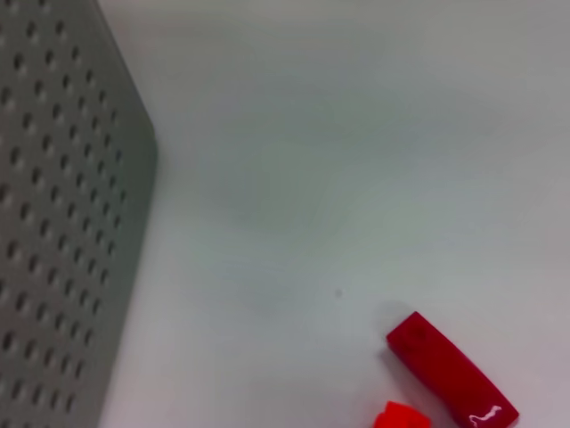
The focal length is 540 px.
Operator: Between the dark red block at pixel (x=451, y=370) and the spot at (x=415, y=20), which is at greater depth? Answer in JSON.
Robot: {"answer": "spot at (x=415, y=20)"}
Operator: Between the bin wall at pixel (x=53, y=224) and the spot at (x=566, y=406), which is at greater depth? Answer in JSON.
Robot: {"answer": "spot at (x=566, y=406)"}
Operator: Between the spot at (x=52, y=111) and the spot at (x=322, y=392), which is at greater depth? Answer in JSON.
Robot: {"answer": "spot at (x=322, y=392)"}
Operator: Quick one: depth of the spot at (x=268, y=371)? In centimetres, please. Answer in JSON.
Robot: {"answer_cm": 20.4}
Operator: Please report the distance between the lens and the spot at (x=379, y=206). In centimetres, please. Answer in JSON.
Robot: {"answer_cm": 22.8}
